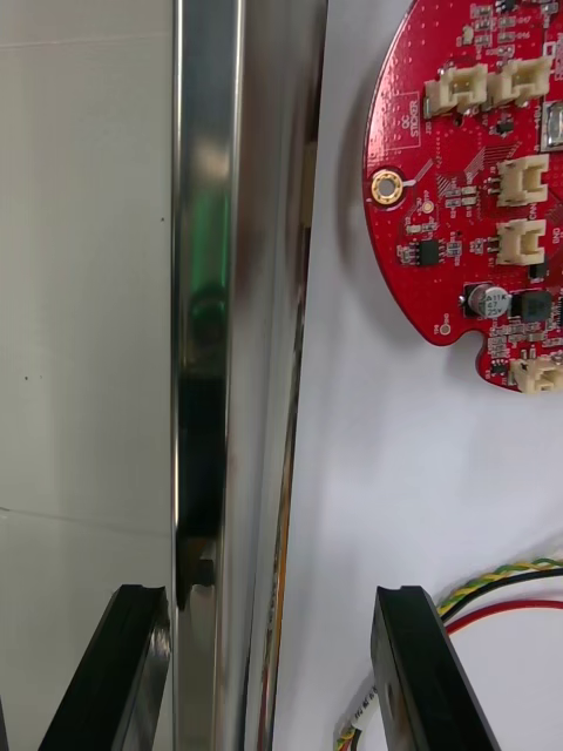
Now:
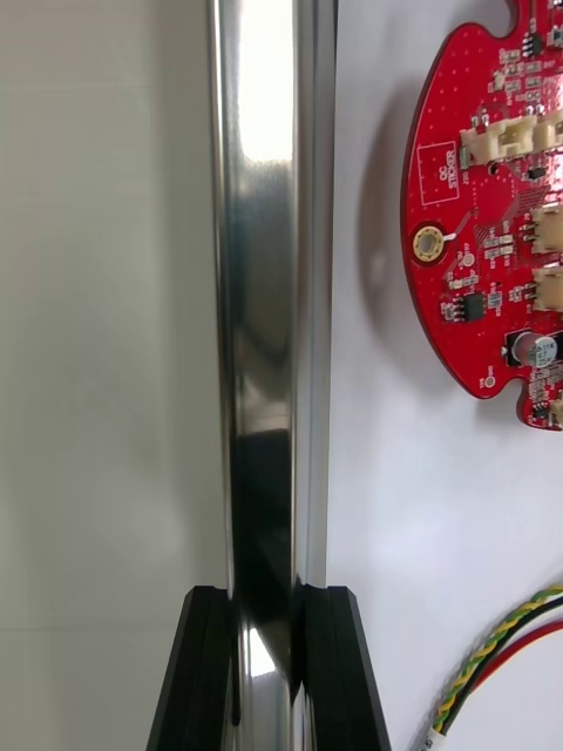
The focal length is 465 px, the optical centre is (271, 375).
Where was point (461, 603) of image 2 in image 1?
out of view
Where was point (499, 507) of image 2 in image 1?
out of view
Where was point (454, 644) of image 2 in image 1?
out of view
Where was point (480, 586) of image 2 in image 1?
out of view
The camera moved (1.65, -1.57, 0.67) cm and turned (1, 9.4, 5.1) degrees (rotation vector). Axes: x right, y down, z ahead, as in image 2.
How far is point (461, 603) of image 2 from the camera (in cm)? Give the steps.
Match in image 1: out of view, so can't triangulate
Depth by eye ≈ 13.0 cm
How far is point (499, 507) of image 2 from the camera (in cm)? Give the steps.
Match in image 1: out of view, so can't triangulate
Depth by eye ≈ 12.1 cm
